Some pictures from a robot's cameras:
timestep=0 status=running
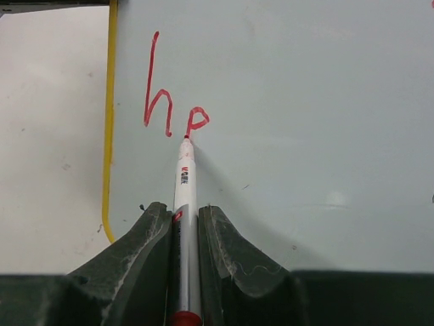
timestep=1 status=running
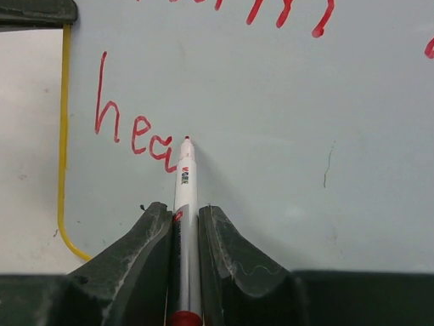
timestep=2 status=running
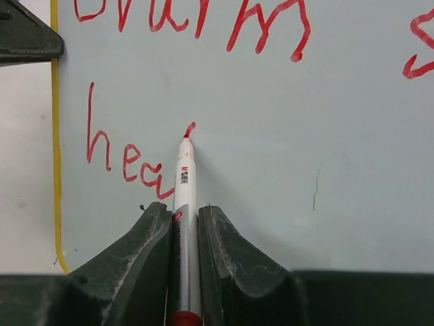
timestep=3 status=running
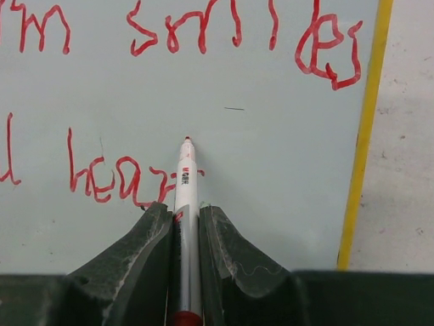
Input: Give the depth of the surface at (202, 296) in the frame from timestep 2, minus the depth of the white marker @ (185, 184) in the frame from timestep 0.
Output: -0.062 m
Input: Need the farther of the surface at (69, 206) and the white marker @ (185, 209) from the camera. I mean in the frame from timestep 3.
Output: the surface at (69, 206)
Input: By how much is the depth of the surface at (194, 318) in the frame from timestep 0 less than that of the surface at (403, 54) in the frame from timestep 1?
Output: 0.068 m
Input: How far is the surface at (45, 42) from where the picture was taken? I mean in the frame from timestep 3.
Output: 0.228 m
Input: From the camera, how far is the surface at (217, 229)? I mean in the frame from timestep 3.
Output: 0.107 m
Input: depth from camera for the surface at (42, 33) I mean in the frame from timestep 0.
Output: 0.473 m
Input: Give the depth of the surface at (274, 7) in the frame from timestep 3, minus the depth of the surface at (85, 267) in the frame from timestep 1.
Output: 0.109 m
